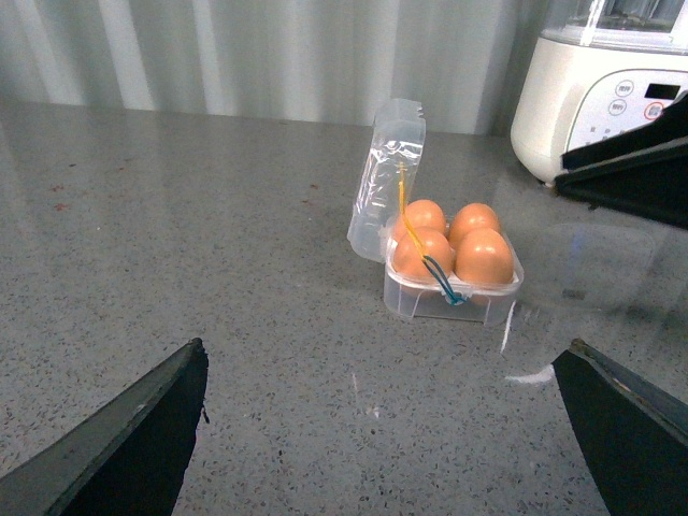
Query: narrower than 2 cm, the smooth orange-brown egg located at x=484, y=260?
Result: Nope
